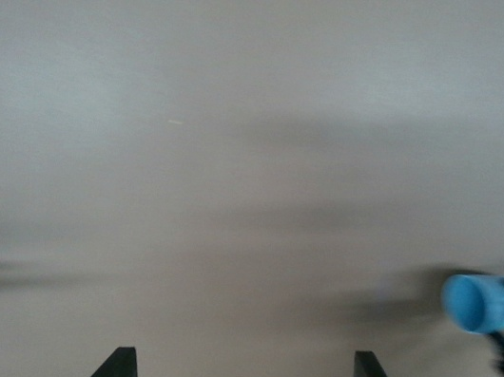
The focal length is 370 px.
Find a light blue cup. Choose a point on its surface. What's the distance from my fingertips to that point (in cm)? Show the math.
Where the fingertips would meet: at (246, 371), depth ≈ 16.4 cm
Light blue cup: at (478, 303), depth ≈ 48.6 cm
Forward = object depth - fingertip depth = 48.6 - 16.4 = 32.2 cm
Right of the fingertips ≈ 28.8 cm
Down from the fingertips ≈ 3.3 cm
Distance = √(forward² + right² + down²) = √(32.2² + 28.8² + 3.3²) = 43.3 cm
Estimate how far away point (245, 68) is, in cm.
40.5
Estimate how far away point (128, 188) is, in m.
0.42
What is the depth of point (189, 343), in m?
0.50
